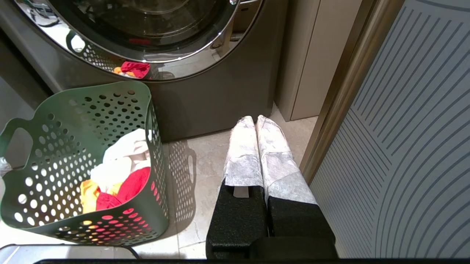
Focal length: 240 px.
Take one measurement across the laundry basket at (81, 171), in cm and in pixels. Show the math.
Actual span ≈ 38.9 cm
Edge pixels: (77, 88), (86, 244)
Span in the image = √((86 − 77)² + (244 − 88)²) = 156 px
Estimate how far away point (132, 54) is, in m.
0.572
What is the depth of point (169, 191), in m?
0.748
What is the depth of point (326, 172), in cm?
54.0
